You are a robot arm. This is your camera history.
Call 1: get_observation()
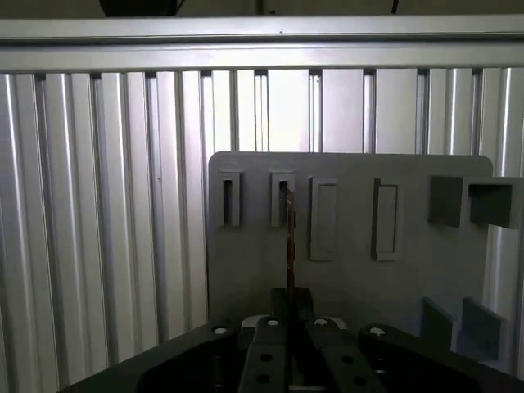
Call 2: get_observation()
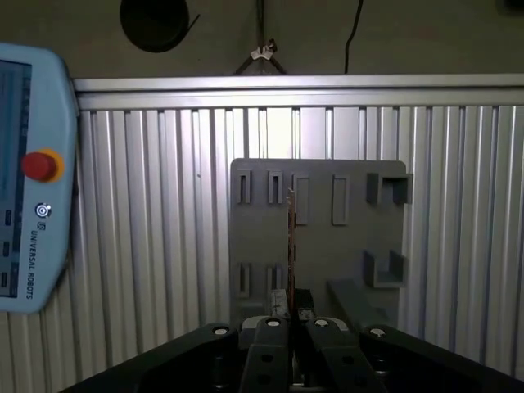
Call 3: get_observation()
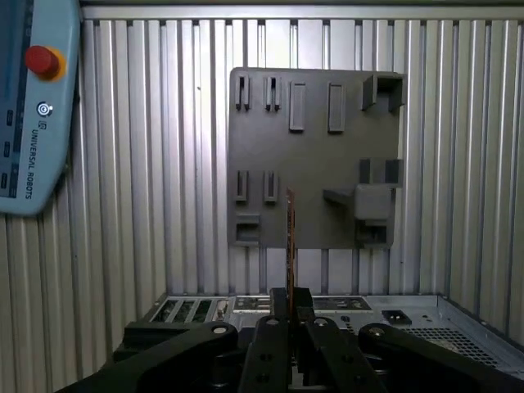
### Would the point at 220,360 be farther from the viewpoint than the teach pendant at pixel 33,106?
No

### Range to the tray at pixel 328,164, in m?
Its depth is about 0.392 m.

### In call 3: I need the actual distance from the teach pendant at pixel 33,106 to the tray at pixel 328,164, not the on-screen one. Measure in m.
Straight line: 0.343 m.

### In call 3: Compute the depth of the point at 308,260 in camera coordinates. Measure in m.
I'd say 0.408 m.

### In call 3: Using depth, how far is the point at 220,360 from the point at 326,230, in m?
Just about 0.308 m.

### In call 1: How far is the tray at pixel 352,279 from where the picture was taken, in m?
Estimated at 0.238 m.

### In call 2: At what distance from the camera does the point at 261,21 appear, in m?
That's 1.118 m.

